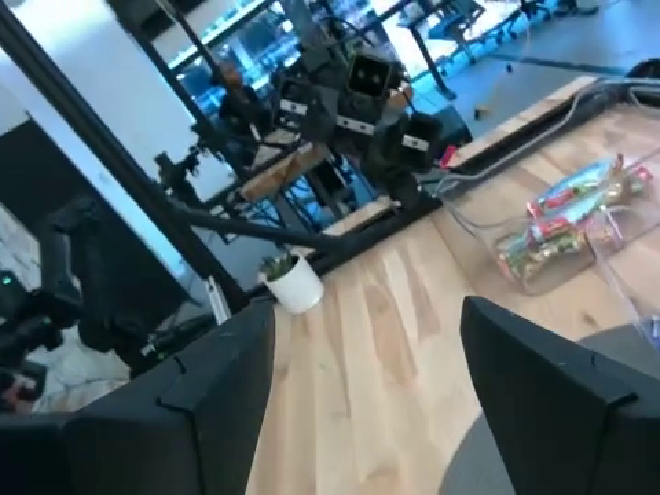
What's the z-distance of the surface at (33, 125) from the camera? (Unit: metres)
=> Estimated at 3.106 metres.
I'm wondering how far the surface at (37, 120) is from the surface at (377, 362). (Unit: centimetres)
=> Looks like 352.8 centimetres.
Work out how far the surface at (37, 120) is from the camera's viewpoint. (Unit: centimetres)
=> 316.3 centimetres.
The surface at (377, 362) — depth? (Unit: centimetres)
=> It's roughly 53.8 centimetres from the lens.
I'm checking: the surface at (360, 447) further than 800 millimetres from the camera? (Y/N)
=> N.
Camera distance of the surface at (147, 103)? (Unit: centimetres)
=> It's 350.5 centimetres away.
